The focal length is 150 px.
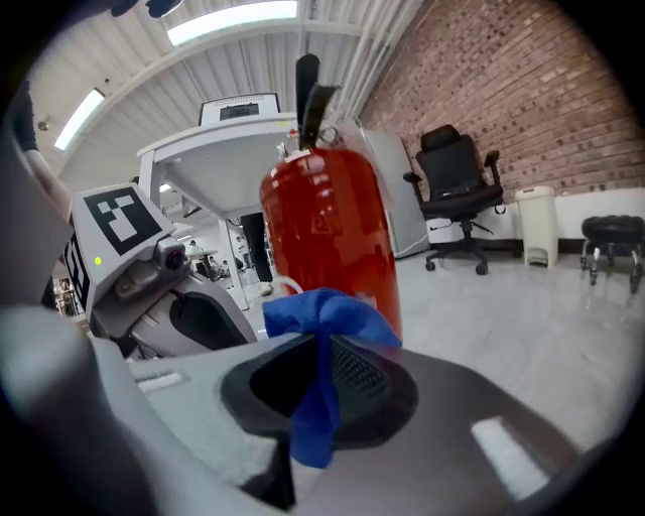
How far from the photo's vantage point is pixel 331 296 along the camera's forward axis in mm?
110

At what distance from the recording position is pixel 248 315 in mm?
889

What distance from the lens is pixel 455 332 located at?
33.7 cm

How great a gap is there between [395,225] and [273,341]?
5.349ft

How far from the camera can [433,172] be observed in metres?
1.010

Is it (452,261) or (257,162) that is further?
(452,261)

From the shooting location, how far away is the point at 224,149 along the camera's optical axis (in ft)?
1.211

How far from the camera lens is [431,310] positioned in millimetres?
486

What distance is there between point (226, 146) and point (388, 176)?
5.094ft

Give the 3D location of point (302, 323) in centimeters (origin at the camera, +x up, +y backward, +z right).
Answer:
(-4.5, -10.0, -1.5)

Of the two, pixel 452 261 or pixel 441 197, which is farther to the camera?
pixel 452 261

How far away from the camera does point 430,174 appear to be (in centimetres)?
103.2

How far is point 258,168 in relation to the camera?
56.0 cm

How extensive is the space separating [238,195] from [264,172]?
287mm

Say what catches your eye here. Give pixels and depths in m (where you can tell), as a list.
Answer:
- waste bin [533, 222]
- cloth [320, 312]: 0.102 m
- office chair [453, 191]: 0.778 m

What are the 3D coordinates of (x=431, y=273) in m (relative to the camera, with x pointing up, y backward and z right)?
(-0.102, -0.865, 0.699)

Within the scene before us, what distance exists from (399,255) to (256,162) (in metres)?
1.460

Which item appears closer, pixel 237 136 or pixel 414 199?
pixel 237 136
